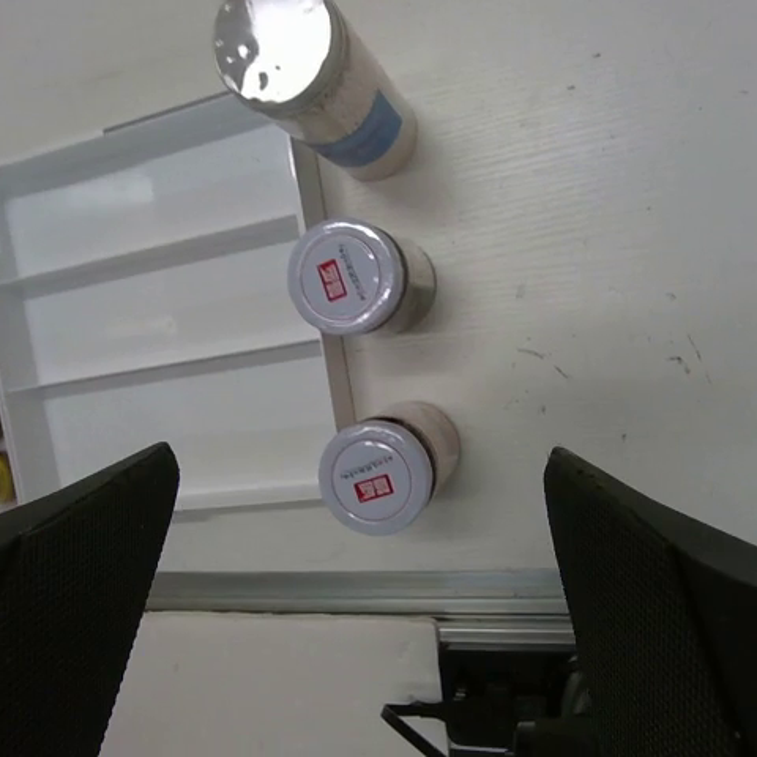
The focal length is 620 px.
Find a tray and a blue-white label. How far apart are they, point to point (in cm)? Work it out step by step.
Tray: pixel (130, 248), depth ≈ 45.7 cm
Blue-white label: pixel (376, 134), depth ≈ 34.1 cm
Difference in the image plane ≈ 18.8 cm
Depth difference = 45.7 - 34.1 = 11.6 cm
Distance = √(difference in the image plane² + depth difference²) = √(18.8² + 11.6²) = 22.1 cm
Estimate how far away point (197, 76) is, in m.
0.44
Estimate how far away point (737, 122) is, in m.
0.34
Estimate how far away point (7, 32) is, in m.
0.48
